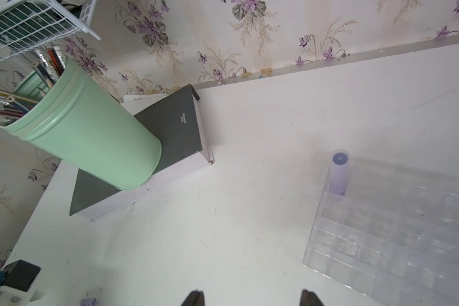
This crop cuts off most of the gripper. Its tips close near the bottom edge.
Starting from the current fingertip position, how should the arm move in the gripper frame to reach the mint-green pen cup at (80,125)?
Left 8 in; up 1 in; forward 7 in
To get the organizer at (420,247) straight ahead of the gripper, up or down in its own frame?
Down
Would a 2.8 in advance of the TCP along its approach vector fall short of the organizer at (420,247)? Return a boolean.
True
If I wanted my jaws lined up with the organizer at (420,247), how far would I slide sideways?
Right 7 in
